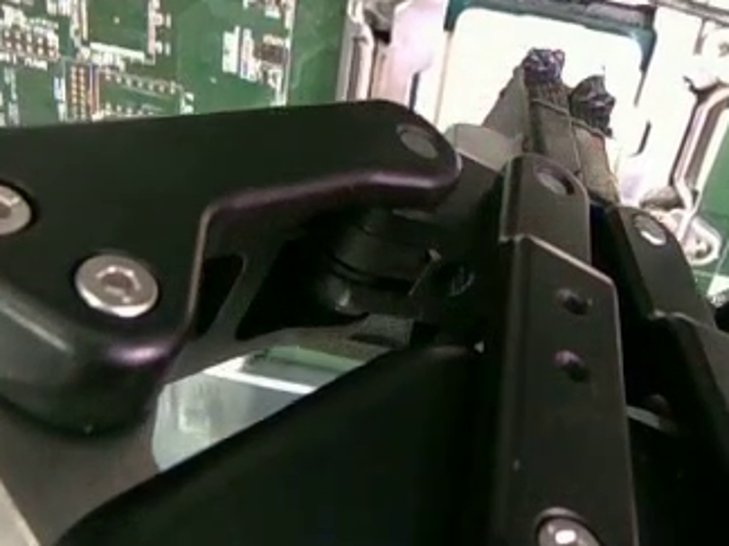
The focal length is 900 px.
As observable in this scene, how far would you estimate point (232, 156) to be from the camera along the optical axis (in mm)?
95

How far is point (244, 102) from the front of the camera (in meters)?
0.205

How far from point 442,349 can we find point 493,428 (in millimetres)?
18

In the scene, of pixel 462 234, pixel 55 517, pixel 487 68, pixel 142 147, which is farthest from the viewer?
pixel 487 68

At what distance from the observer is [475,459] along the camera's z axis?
73 mm

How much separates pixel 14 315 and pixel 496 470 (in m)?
0.038

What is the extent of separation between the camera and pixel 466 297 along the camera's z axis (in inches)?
4.05

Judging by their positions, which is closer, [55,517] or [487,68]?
[55,517]

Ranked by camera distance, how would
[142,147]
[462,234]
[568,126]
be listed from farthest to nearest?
[568,126], [462,234], [142,147]

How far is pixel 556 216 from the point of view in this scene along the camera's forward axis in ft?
0.363

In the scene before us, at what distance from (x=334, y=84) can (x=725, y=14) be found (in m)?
0.084

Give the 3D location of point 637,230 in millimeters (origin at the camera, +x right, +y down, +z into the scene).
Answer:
(38, -6, 121)

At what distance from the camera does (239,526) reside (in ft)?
0.214

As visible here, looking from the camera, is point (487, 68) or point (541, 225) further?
point (487, 68)

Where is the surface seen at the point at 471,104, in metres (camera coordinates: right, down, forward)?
(0.023, -0.036, 0.185)

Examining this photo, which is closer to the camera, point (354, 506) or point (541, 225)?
point (354, 506)

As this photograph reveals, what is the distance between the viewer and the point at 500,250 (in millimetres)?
99

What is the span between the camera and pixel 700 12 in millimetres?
168

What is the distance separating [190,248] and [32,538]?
2.6 centimetres

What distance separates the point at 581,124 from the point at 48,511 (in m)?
0.102

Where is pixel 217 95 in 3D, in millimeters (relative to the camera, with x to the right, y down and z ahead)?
(-33, -40, 205)

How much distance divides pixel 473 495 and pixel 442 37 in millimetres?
127

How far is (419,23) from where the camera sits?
17.7cm
